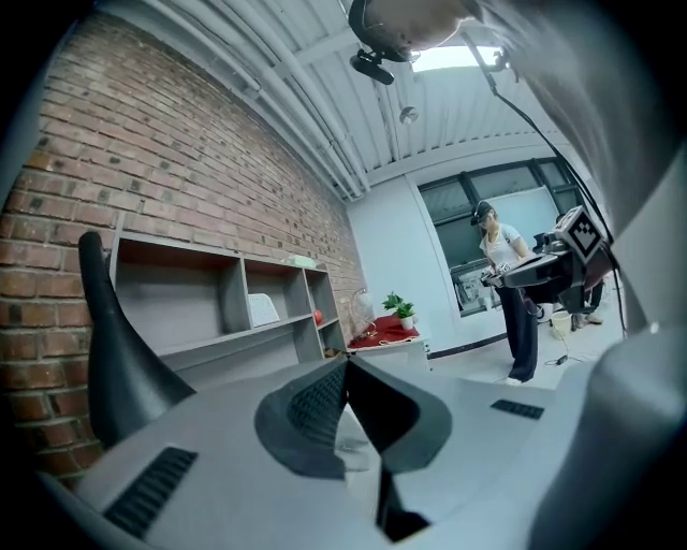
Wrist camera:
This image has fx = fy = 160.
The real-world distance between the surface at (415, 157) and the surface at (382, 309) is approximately 238.3 centimetres.
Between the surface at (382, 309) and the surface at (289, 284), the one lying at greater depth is the surface at (382, 309).
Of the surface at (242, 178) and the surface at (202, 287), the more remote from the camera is the surface at (242, 178).
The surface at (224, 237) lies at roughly 51.8 centimetres from the camera.
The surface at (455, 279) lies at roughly 219.1 centimetres from the camera.
